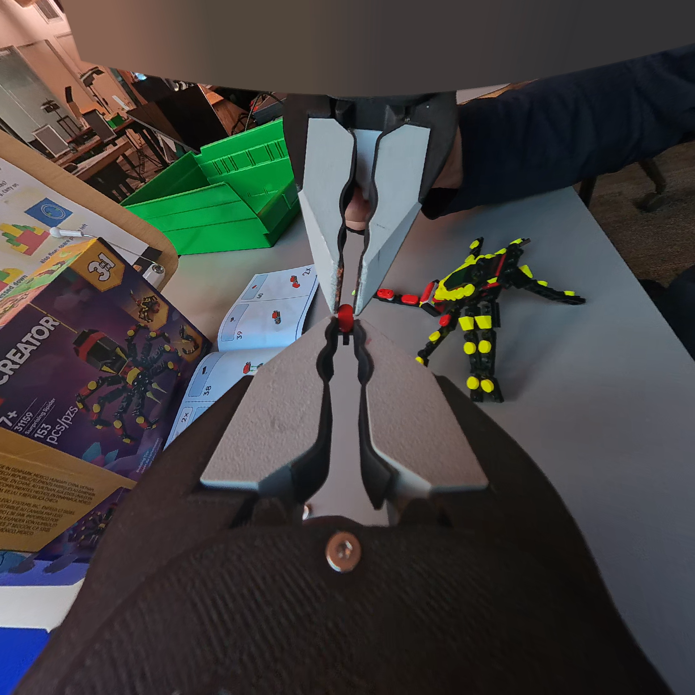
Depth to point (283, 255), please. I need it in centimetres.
About 40.7 centimetres.
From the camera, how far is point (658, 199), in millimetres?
Looks like 1118 millimetres.
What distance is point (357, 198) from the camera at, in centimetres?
Point (357, 198) sits about 19.8 centimetres away.
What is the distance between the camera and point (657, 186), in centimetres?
The camera is 113.2 centimetres from point (657, 186).
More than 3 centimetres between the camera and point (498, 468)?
yes
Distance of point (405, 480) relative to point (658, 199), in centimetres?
About 169.0 centimetres.
